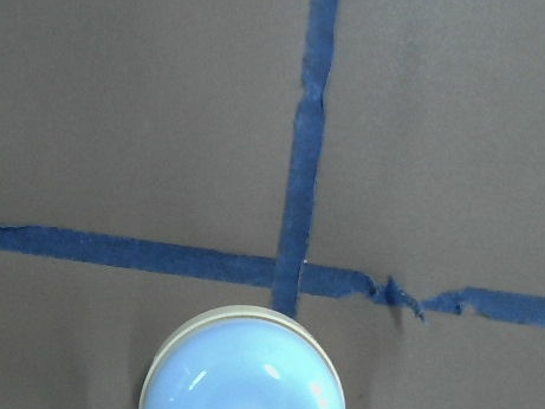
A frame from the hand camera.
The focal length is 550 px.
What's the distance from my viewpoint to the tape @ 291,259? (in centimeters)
18.3 centimeters
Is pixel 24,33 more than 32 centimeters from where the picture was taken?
no
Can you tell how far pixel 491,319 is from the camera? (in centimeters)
18.8 centimeters
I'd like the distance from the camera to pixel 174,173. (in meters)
0.181 meters
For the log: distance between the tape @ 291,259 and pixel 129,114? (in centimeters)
7.2 centimeters
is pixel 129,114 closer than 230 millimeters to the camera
yes
